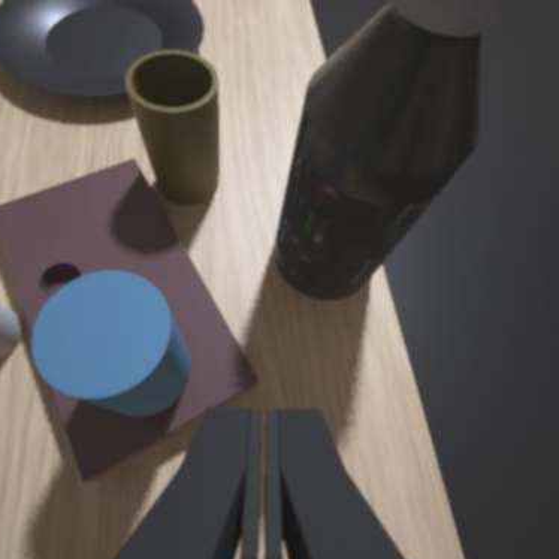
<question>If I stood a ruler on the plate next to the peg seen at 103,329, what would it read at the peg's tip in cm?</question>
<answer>6.2</answer>
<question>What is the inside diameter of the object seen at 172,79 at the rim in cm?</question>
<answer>3.9</answer>
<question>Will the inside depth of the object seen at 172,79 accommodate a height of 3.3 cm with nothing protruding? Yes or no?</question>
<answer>yes</answer>
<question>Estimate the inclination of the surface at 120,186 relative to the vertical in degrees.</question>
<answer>90</answer>
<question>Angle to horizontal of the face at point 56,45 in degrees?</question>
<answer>0</answer>
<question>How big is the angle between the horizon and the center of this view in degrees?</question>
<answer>63</answer>
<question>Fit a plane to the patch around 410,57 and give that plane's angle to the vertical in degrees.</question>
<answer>32</answer>
